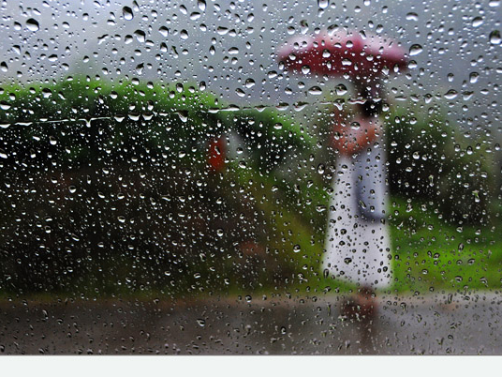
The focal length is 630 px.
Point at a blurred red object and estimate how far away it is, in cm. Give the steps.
Pixel: (343, 55)
Opposite edges: (277, 52), (406, 58)
Apparent span = √((406 − 277)² + (58 − 52)²) = 129 px
Real span ≈ 88.0 cm
Distance = focal length × real span / apparent span = 630 × 88.0 / 129 = 429.8 cm
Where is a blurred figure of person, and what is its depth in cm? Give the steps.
Pixel: (354, 158)
Opposite edges: (346, 31), (365, 318)
Apparent span = √((365 − 346)² + (318 − 31)²) = 288 px
Real span ≈ 197.2 cm
Distance = focal length × real span / apparent span = 630 × 197.2 / 288 = 431.4 cm
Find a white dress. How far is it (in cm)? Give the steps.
Pixel: (360, 220)
Opposite edges: (358, 284), (369, 145)
Apparent span = √((369 − 358)² + (284 − 145)²) = 139 px
Real span ≈ 96.0 cm
Distance = focal length × real span / apparent span = 630 × 96.0 / 139 = 435.1 cm
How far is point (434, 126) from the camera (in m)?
4.27
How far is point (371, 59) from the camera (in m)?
4.29
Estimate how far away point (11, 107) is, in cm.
434.7
